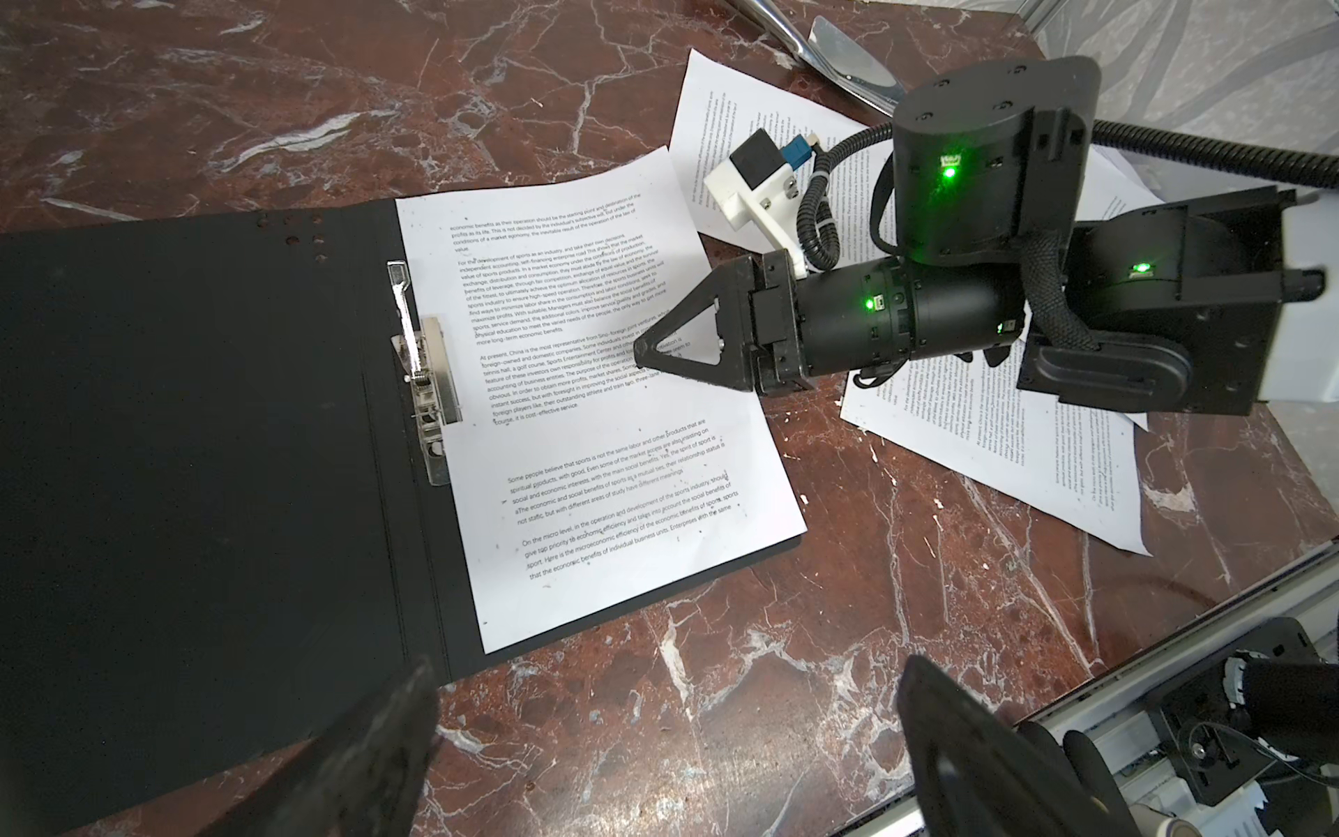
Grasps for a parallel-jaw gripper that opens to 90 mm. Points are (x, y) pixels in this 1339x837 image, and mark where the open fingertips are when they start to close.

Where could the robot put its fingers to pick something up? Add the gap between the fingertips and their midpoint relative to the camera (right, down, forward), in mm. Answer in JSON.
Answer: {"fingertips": [[391, 393], [471, 371]], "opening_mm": 49, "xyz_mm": [-151, -21, 303]}

